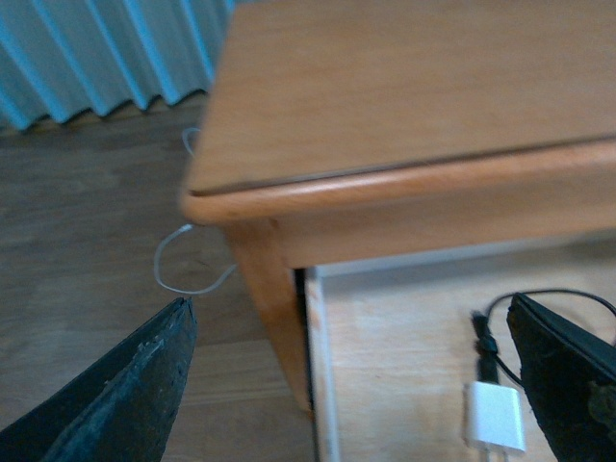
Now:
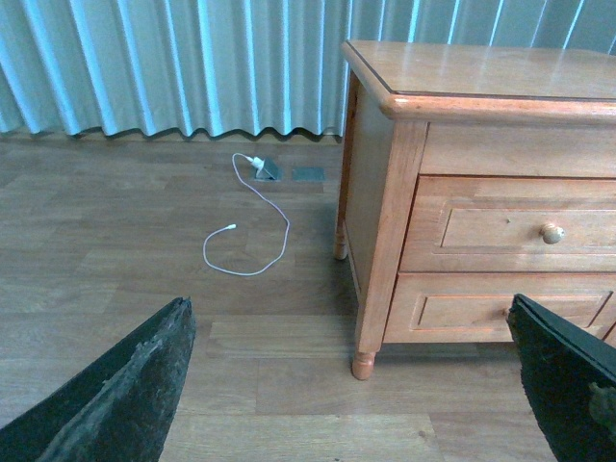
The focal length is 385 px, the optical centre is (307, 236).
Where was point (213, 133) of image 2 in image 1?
[169, 100]
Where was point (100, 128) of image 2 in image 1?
[49, 116]
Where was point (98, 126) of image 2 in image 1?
[47, 114]
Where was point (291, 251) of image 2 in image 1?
hidden
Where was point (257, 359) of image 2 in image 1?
[207, 405]
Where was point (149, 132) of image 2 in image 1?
[101, 111]
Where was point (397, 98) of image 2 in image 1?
[198, 205]
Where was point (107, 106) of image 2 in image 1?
[46, 92]
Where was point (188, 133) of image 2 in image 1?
[141, 106]
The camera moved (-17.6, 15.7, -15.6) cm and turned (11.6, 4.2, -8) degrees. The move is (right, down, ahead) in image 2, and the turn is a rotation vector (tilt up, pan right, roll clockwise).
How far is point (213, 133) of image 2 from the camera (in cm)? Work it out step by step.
In image 1: (169, 100)
Lens distortion: small
Corrected for the turn = (169, 100) rotated by (-11.6, -4.2, 8) degrees = (159, 161)
Disparity in x = 159 - 213 = -54 px
Pixels from centre = 159 - 307 = -148 px
Depth = (focal length × move right - pixels from centre × move ahead) / disparity = (385 × (-17.6) - (-148) × (-15.6)) / (-54) = (-6776 - 2308.8) / (-54) = -9084.8 / (-54) = 168.2 cm
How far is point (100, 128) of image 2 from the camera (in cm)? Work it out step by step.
In image 1: (49, 116)
Lens distortion: small
Corrected for the turn = (49, 116) rotated by (-11.6, -4.2, 8) degrees = (35, 157)
Disparity in x = 35 - 100 = -65 px
Pixels from centre = 35 - 307 = -272 px
Depth = (focal length × move right - pixels from centre × move ahead) / disparity = (385 × (-17.6) - (-272) × (-15.6)) / (-65) = (-6776 - 4243.2) / (-65) = -11019.2 / (-65) = 169.5 cm
